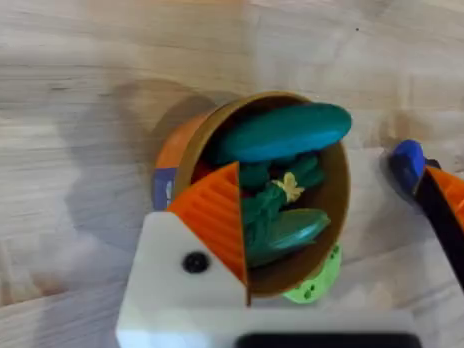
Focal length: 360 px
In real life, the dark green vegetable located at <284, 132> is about 93 millimetres long.
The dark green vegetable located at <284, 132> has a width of 35 millimetres.
